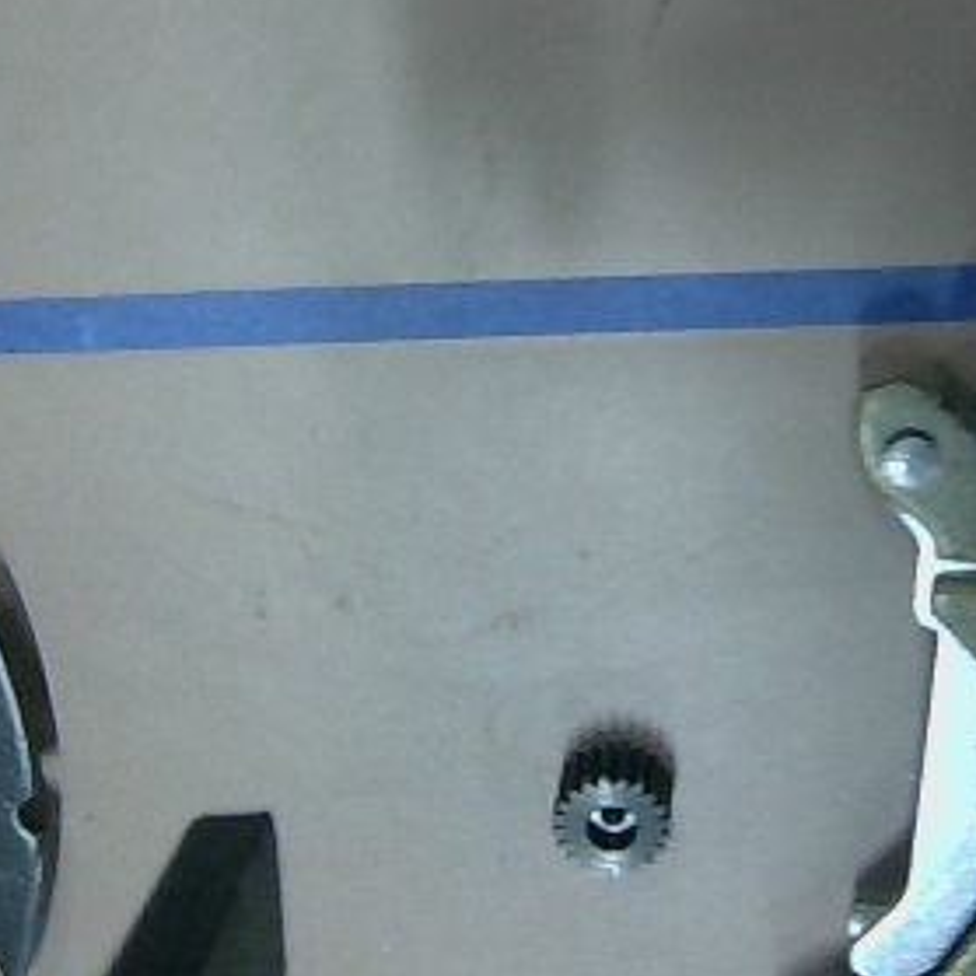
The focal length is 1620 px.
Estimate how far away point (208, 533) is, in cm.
28.3
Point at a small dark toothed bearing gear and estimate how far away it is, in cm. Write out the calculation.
Position in the image: (610, 813)
Edges: (612, 739), (612, 872)
Size in pixels = 872 - 739 = 133 px
Actual size ≈ 2.3 cm
Depth = focal length × actual size / size in pixels = 1620 × 2.3 / 133 = 28.0 cm
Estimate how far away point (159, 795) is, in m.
0.301
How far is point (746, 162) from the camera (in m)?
0.257
